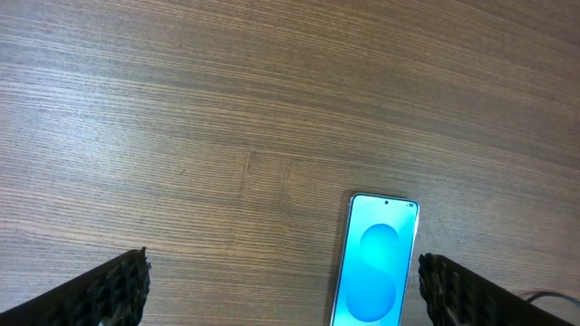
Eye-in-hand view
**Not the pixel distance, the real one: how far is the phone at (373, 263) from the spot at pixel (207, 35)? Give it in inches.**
Best guess: 10.0in.

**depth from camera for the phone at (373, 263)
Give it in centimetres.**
Its depth is about 27.8cm.

